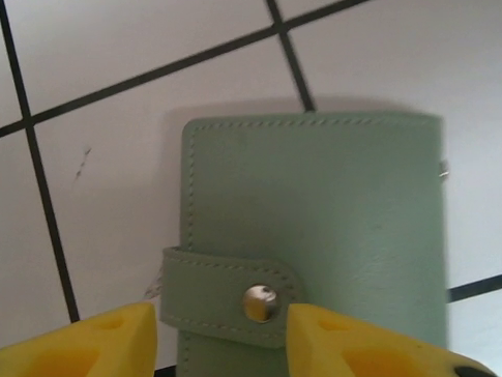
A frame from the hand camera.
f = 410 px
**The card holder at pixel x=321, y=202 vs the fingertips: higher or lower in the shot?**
higher

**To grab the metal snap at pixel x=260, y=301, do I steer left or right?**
right

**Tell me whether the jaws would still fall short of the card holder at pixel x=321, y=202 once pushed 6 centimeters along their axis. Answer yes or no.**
no

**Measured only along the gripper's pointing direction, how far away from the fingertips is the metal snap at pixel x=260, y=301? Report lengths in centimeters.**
1.4 centimeters

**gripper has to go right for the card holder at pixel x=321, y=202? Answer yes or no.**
yes

